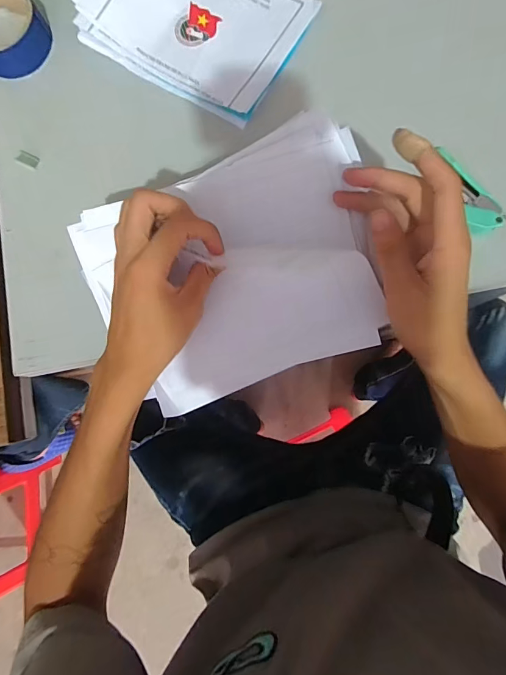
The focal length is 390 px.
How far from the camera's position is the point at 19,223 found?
39.8 centimetres

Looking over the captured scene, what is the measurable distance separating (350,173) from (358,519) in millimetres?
378

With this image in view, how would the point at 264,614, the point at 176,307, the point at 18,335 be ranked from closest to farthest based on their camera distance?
1. the point at 176,307
2. the point at 264,614
3. the point at 18,335

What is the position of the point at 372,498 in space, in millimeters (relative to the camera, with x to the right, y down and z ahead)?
(145, 196, 471)

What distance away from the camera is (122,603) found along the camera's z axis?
101.2cm

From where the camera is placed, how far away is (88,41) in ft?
1.34

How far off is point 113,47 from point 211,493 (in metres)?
0.56

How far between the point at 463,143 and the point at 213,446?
0.50 metres

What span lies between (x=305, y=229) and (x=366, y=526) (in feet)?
1.12

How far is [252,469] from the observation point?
57.7 centimetres

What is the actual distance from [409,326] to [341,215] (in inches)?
4.11

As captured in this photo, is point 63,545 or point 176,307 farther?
point 63,545

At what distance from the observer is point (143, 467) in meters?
0.61

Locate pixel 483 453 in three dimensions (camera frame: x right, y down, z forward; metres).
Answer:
(0.205, 0.103, 0.343)

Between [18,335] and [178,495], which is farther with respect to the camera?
[178,495]

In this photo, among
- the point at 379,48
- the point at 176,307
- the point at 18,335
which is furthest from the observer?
the point at 379,48

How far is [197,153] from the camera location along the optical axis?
39.8 centimetres

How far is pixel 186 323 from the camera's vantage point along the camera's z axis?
29.3cm

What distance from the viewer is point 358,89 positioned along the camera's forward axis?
0.47 metres

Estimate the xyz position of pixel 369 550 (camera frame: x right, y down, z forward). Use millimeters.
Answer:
(116, 212, 384)

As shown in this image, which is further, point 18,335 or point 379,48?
point 379,48

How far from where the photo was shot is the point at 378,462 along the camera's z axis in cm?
53.7

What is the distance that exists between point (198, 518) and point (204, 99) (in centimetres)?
53.3
